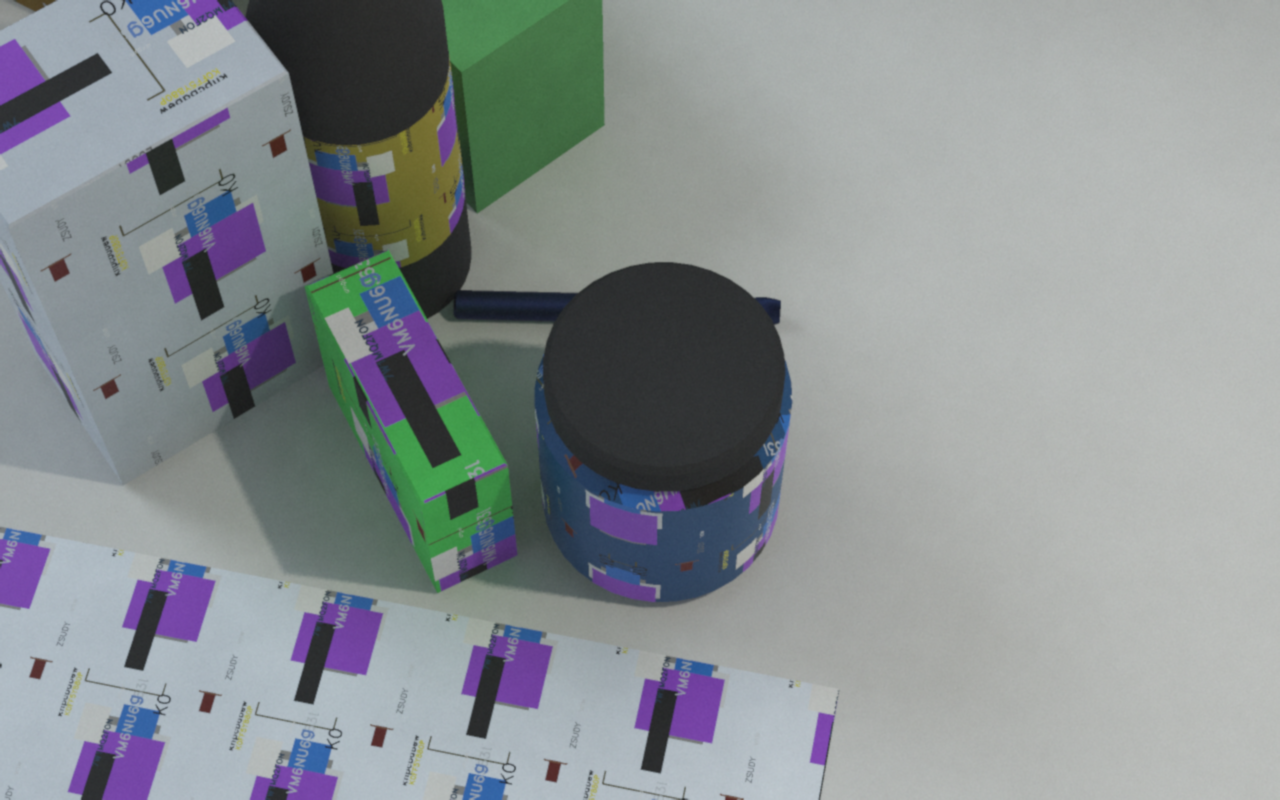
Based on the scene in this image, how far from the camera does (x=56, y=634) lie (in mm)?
763

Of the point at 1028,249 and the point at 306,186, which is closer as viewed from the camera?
the point at 306,186

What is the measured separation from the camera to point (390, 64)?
27.17 inches

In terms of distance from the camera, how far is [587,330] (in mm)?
706

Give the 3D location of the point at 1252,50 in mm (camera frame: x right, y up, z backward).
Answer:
(227, 130, -872)

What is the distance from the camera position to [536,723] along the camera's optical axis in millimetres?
750

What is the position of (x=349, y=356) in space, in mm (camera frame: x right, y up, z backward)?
(-91, 14, -732)

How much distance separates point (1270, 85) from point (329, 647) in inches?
15.74

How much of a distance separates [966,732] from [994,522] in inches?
2.95

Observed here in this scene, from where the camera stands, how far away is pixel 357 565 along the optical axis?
77.5 centimetres

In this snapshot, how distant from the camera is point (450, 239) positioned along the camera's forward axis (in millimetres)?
790

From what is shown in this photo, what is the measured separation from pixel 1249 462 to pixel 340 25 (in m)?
0.340

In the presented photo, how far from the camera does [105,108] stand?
0.660 meters

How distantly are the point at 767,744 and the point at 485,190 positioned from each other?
223 mm

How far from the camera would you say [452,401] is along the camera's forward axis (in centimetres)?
72.5

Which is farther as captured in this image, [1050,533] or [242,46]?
[1050,533]

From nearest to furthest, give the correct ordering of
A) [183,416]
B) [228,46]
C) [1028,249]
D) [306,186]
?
[228,46] → [306,186] → [183,416] → [1028,249]

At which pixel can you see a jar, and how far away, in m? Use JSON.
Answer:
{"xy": [662, 430], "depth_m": 0.690}
